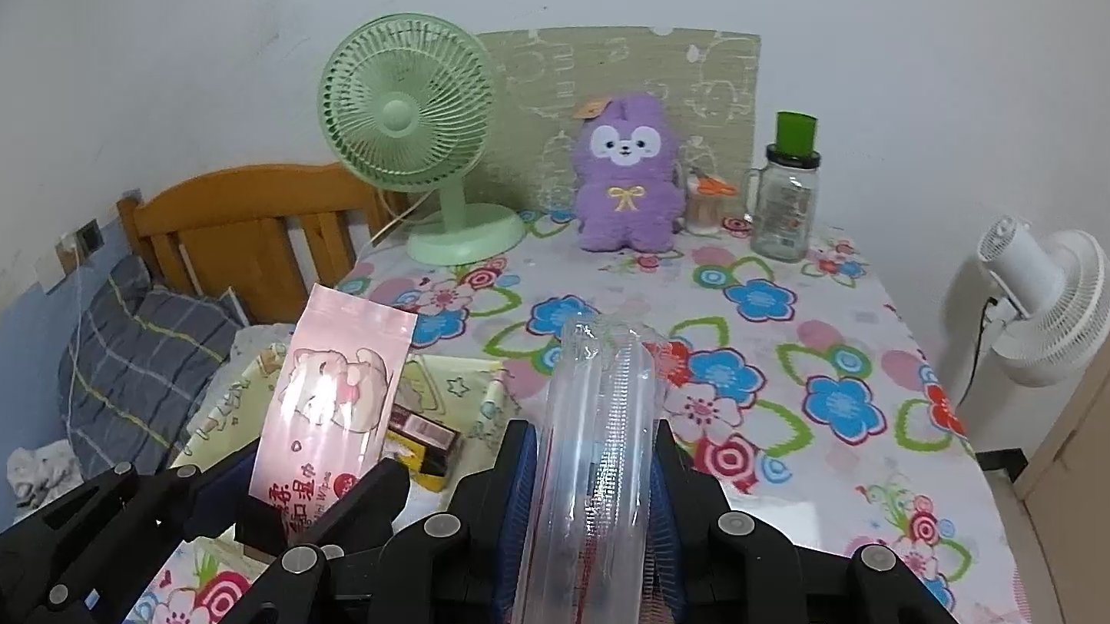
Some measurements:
1. Sweeping your eyes left to right across the picture, which one do you see second, the green desk fan or the purple plush toy?
the purple plush toy
2. Using clock directions with 12 straight ahead, is the green lid nearer 3 o'clock or 9 o'clock for someone in front of the camera facing it?
9 o'clock
3. To shrink the gap between the green lid and the purple plush toy, which way in the picture should the green lid be slid, left or right?
left
